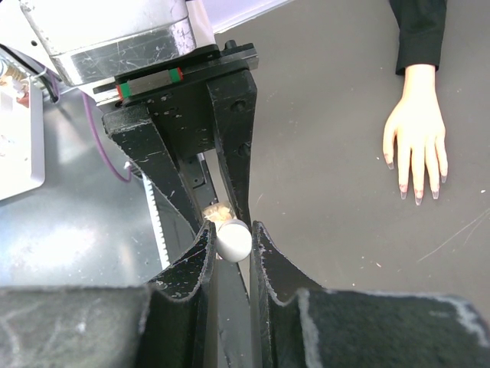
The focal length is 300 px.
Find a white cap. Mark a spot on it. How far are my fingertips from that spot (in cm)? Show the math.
Where the fingertips would meet: at (237, 227), depth ≈ 14.9 cm
White cap: at (233, 239), depth ≈ 12.2 cm
Ahead = object depth − fingertip depth = 12.2 − 14.9 = -2.7 cm
Right of the fingertips ≈ -0.1 cm
Down from the fingertips ≈ 0.1 cm
Distance = √(ahead² + right² + down²) = √((-2.7)² + (-0.1)² + 0.1²) = 2.7 cm
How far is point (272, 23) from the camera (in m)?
0.65
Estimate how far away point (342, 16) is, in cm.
61.2
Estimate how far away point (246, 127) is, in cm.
15.7
